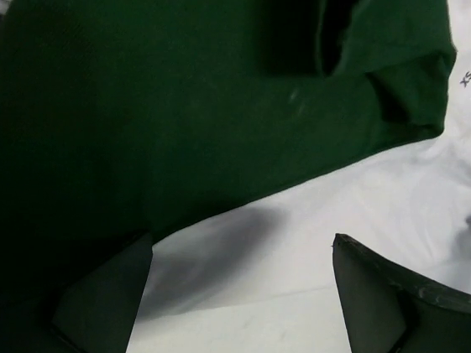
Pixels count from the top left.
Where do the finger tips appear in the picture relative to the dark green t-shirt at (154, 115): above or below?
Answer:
below
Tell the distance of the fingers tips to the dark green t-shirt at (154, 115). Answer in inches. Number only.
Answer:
2.5
